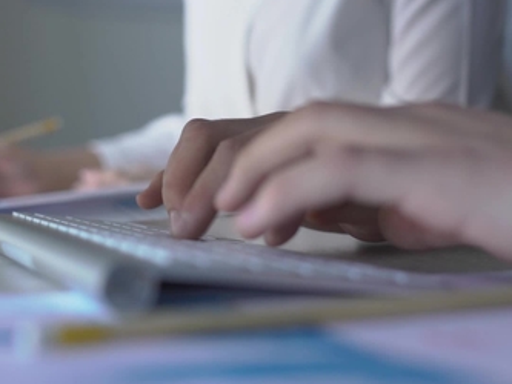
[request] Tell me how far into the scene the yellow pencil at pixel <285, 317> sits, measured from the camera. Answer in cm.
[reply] Roughly 55.2 centimetres.
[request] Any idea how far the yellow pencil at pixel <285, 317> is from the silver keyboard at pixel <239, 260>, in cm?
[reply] Roughly 5.2 centimetres.
